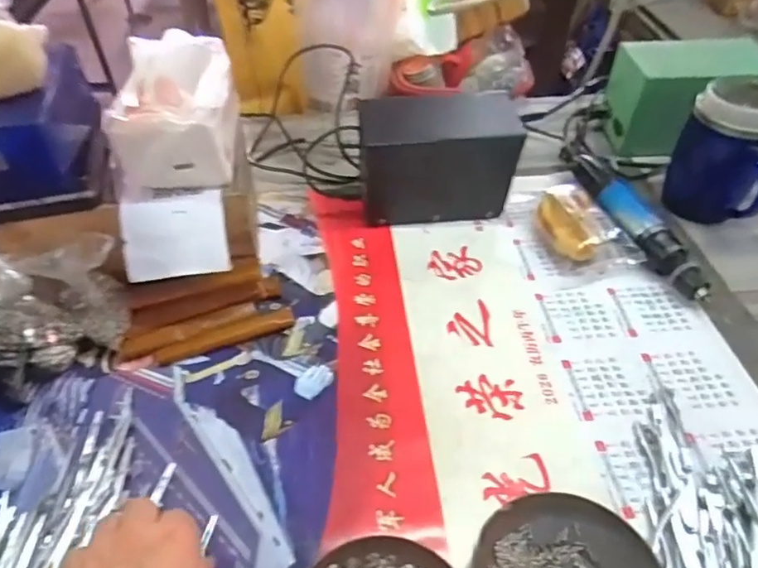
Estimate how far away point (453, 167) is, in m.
0.558
